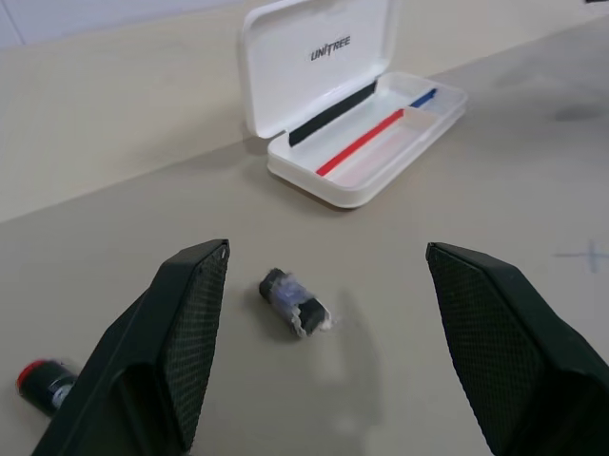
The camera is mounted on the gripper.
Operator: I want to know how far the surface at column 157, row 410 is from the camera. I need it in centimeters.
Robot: The surface at column 157, row 410 lies at roughly 6.1 cm from the camera.
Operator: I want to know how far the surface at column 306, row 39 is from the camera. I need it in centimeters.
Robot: The surface at column 306, row 39 lies at roughly 24.5 cm from the camera.
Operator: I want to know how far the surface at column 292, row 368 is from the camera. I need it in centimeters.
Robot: The surface at column 292, row 368 lies at roughly 16.4 cm from the camera.
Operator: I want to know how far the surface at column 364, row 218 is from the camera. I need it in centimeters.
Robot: The surface at column 364, row 218 lies at roughly 23.2 cm from the camera.
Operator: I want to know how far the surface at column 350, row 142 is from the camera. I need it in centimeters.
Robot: The surface at column 350, row 142 lies at roughly 27.4 cm from the camera.
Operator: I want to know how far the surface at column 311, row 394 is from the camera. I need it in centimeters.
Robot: The surface at column 311, row 394 lies at roughly 15.6 cm from the camera.
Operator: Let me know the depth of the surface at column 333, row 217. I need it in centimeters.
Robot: From the look of it, the surface at column 333, row 217 is 23.4 cm from the camera.
